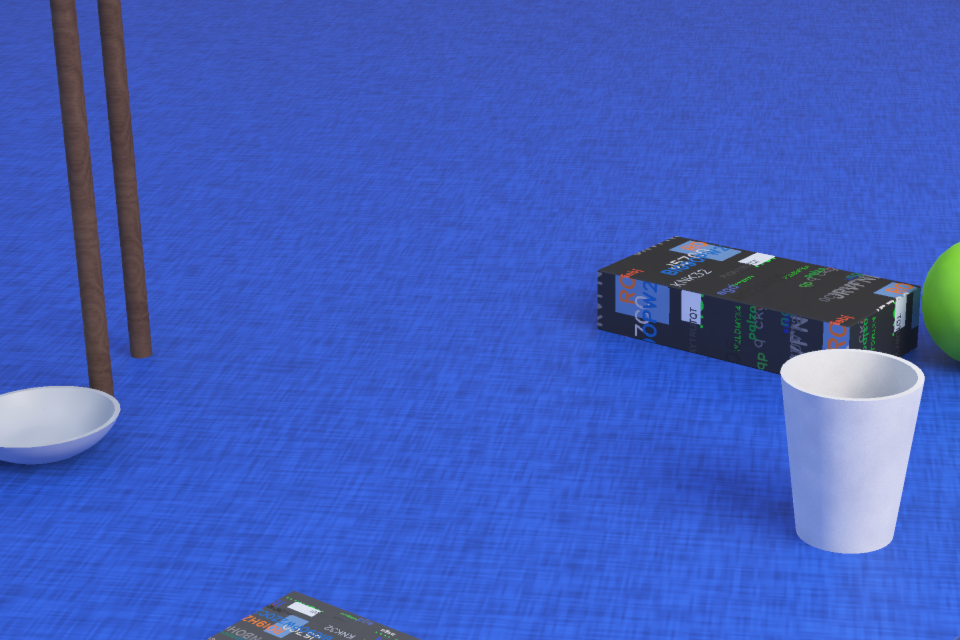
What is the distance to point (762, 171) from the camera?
152.3cm

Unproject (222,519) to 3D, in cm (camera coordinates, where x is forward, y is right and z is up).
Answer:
(92.9, -13.0, -10.1)

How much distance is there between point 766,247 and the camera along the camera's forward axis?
4.362 ft

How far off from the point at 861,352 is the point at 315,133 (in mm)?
872

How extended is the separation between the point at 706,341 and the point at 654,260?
7.9cm

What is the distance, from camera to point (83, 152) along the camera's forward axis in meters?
1.014

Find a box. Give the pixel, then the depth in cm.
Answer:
(752, 305), 109.4 cm

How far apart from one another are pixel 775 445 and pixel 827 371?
0.107 meters

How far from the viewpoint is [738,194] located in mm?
1460

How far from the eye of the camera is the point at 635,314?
115.3 centimetres

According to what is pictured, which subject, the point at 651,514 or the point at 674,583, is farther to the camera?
the point at 651,514

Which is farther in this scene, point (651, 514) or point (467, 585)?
point (651, 514)

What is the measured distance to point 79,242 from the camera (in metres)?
1.030

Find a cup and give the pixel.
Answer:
[849,444]

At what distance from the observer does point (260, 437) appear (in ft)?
3.367

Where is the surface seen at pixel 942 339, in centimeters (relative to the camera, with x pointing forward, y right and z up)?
(108.2, 27.2, -1.1)

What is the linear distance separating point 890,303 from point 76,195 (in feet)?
1.564

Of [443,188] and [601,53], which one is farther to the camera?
[601,53]

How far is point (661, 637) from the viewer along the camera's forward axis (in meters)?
0.808
